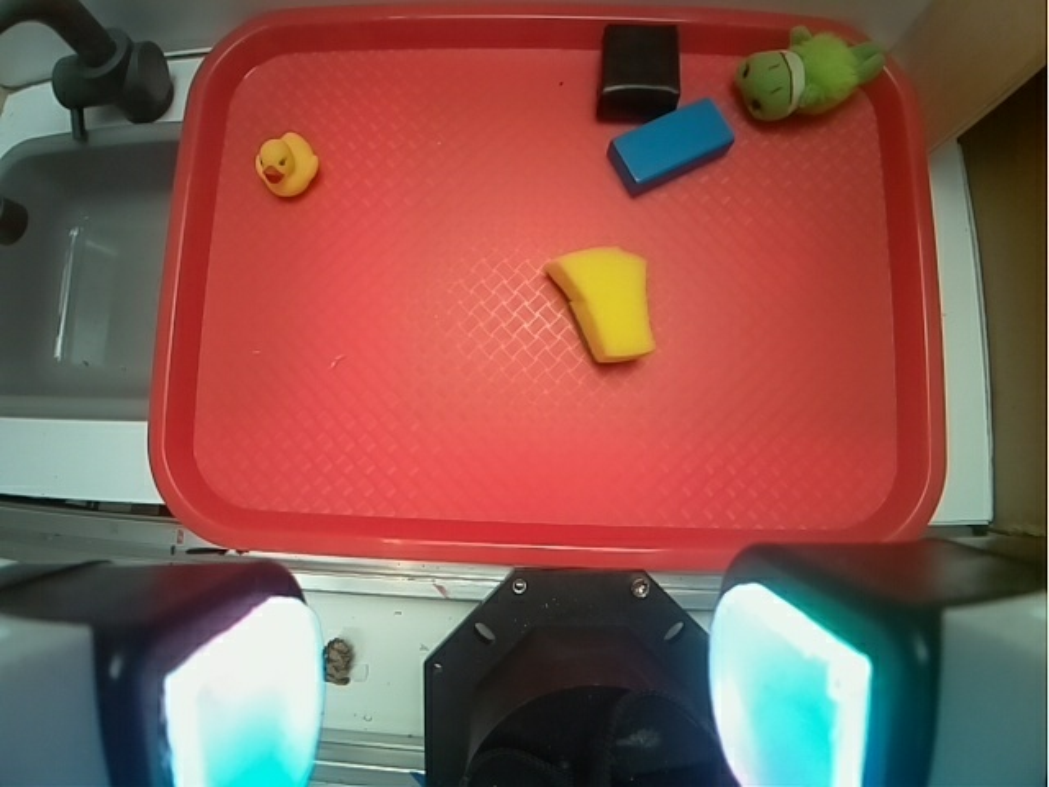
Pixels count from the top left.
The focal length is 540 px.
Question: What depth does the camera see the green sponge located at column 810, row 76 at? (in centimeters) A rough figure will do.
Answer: 26 cm.

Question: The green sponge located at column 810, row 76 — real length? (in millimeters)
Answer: 63 mm.

